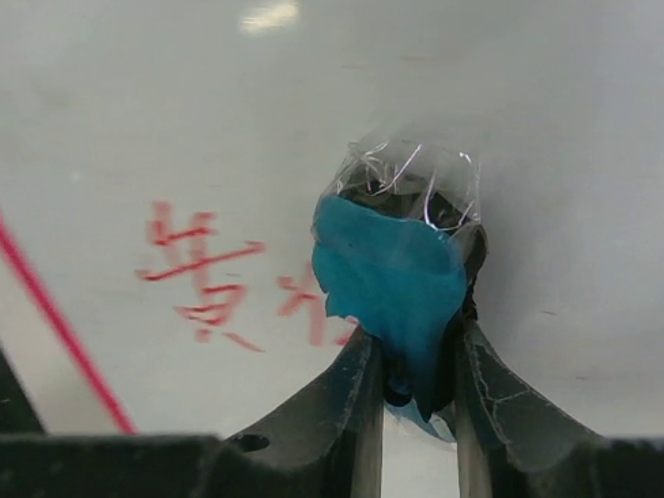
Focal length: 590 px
**Say the depth of pixel (255, 276).**
171 millimetres

**What distance separates pixel (328, 246) from the camera?**
121 millimetres

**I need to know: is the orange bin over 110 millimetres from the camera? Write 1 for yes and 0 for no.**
no orange bin in view

**What's the depth to the red writing?**
177 millimetres

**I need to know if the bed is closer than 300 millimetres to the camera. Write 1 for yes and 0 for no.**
no bed visible

